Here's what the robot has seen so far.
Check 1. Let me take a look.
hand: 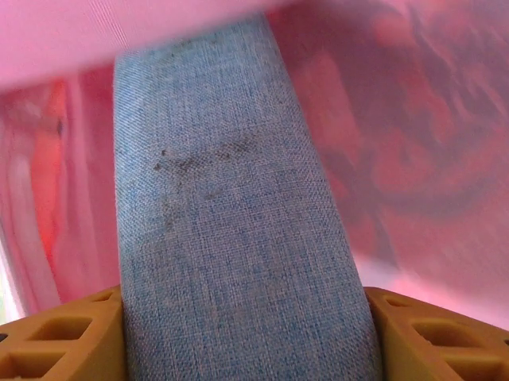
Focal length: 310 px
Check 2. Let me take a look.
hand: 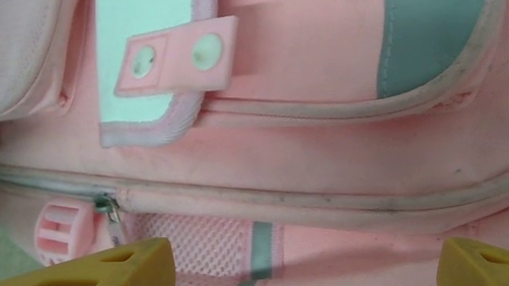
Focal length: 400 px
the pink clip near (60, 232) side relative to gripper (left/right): left
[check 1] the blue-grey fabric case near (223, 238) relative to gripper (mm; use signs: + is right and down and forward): -9, -23, 0
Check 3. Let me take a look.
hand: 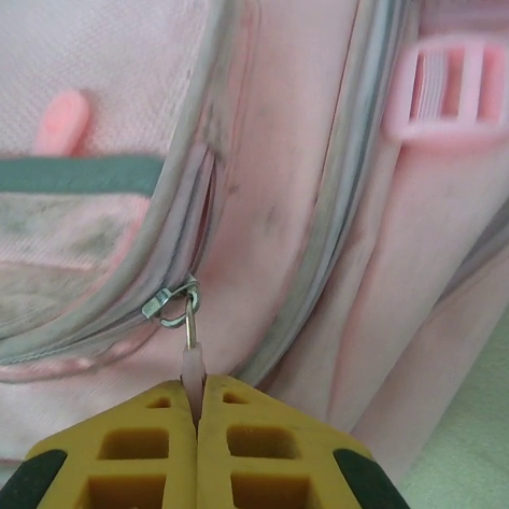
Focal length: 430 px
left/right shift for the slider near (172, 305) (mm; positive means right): -7
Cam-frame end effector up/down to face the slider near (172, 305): up
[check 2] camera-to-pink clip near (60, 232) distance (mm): 197
